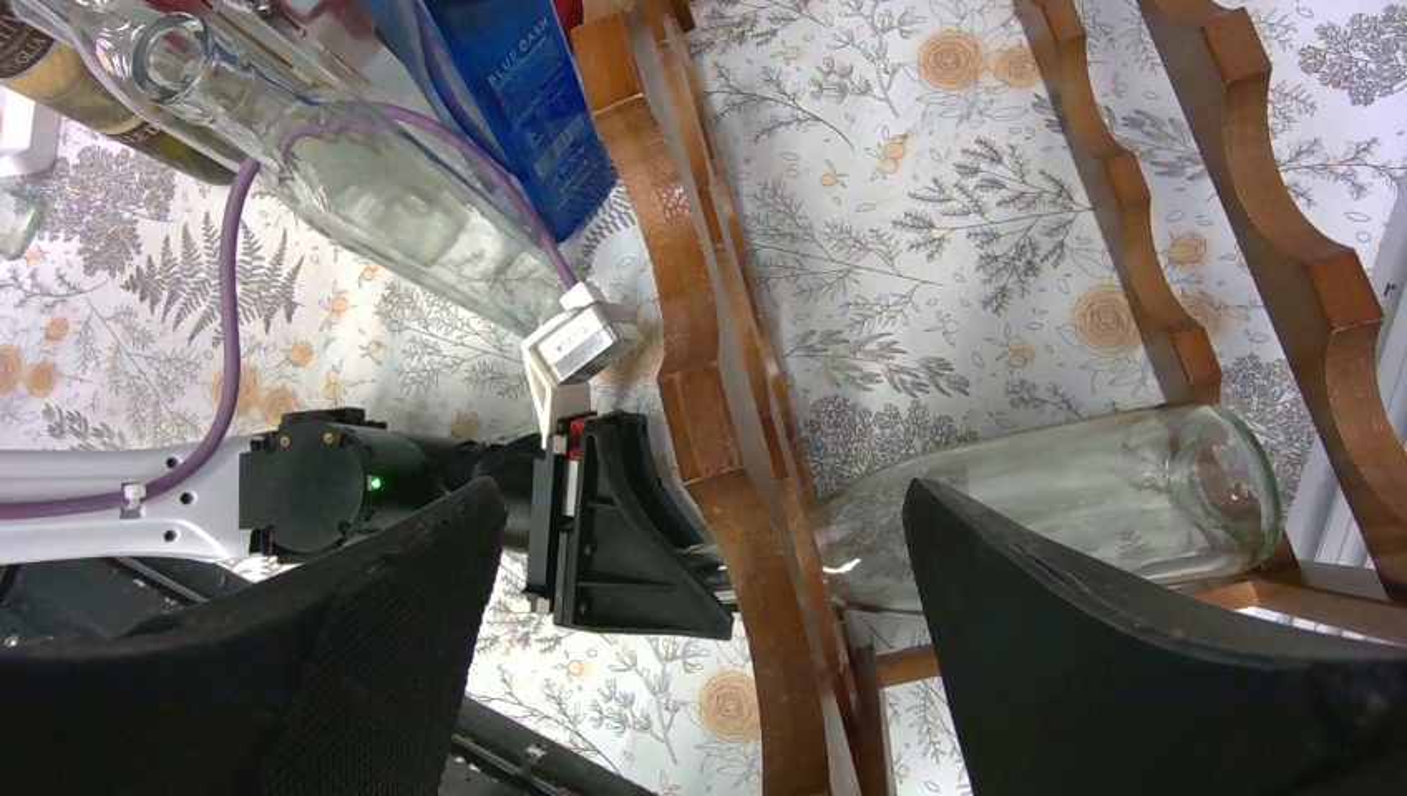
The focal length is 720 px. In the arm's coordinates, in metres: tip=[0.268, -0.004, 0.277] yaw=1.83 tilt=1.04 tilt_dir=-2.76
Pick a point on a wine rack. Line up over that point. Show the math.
Wine rack: at (697, 398)
Going straight down, the gripper lands at: (806, 508)
Offset right in the picture ≈ -0.004 m
Offset up in the picture ≈ 0.023 m
Picture right, in the arm's axes = (cos(yaw), sin(yaw)) = (cos(1.83), sin(1.83)) = (-0.256, 0.967)
Picture up, in the arm's axes = (-sin(yaw), cos(yaw)) = (-0.967, -0.256)
Move = offset right × picture right + offset up × picture up = -0.004 × (-0.256, 0.967) + 0.023 × (-0.967, -0.256) = (-0.021, -0.010) m
Goal = tip + move = (0.268, -0.004) + (-0.021, -0.010) = (0.247, -0.014) m
Distance to move = √((-0.021)² + (-0.010)²) = 0.023 m
Lined up to begin with (within 0.02 m)? 0.023 ≥ 0.02, so no
